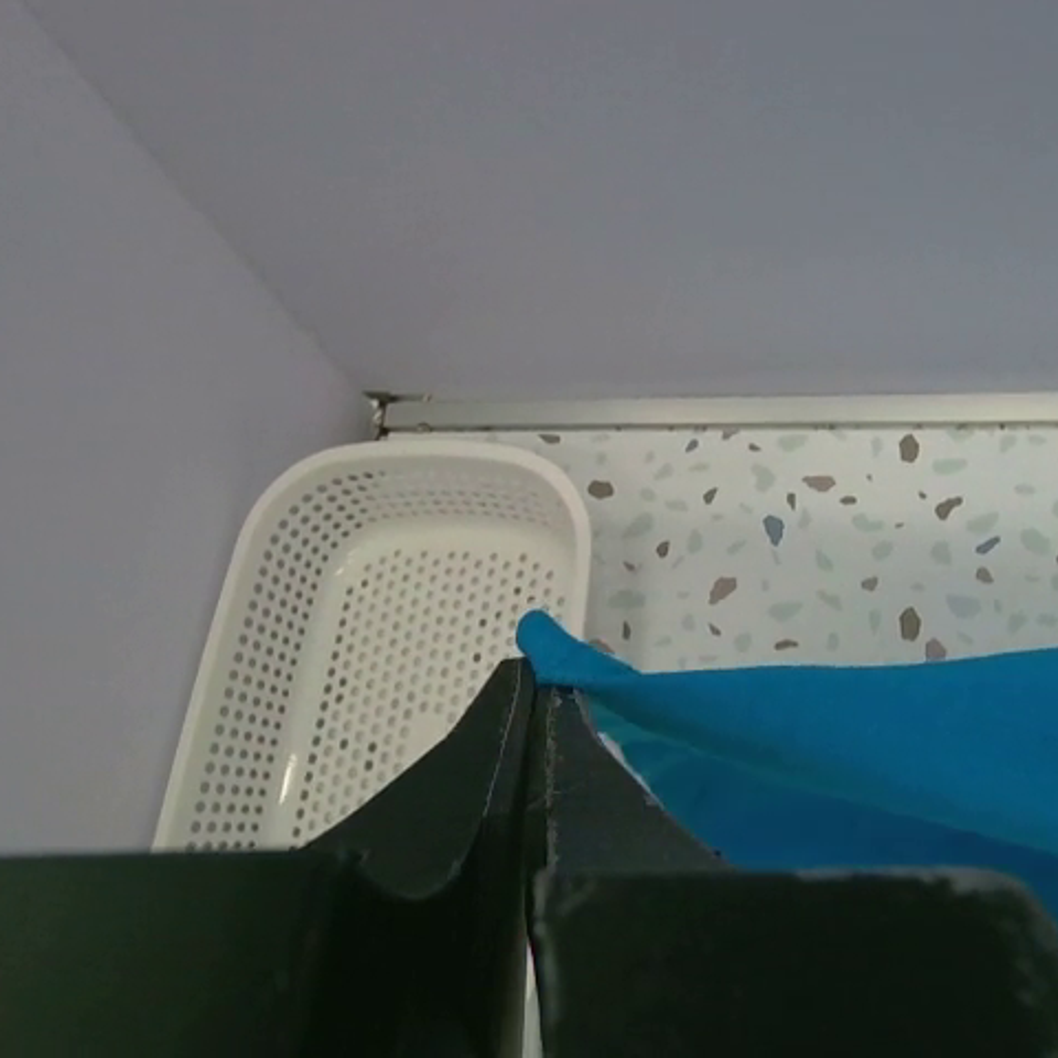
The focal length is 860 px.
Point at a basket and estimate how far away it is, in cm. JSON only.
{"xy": [391, 560], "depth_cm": 61.9}
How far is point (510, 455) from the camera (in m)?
0.53
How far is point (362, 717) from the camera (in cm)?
58.0
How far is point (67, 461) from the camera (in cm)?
43.7
